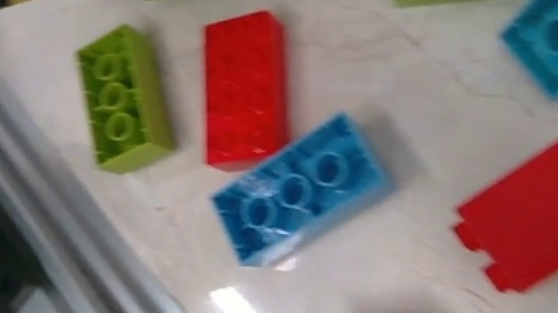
### Drawing a vertical line through the lime brick at column 127, row 98, how many of the long red brick at column 244, row 87 and the lime brick at column 127, row 98 lie strictly to its right in the picture: one or none?
A. one B. none
A

### Suppose the wrist-camera picture is spun 180 degrees. Of the blue brick at column 304, row 189 or the lime brick at column 127, row 98, which ends up closer to the image's bottom?
A. the lime brick B. the blue brick
A

### Would tapping the lime brick at column 127, row 98 from the right move it closer to the middle of the image?
A. yes B. no
B

